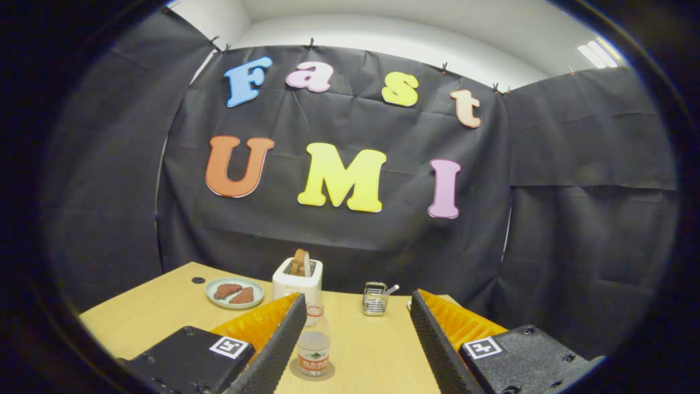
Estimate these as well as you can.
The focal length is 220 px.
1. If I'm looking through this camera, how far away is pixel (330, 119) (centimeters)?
Roughly 94.7 centimeters.
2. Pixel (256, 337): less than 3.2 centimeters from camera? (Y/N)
N
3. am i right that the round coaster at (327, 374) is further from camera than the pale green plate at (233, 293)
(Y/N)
N
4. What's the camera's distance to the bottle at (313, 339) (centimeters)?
27.7 centimeters.
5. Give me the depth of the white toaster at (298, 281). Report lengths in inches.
Looks like 19.8 inches.
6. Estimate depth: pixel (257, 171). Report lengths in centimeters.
87.9 centimeters from the camera.
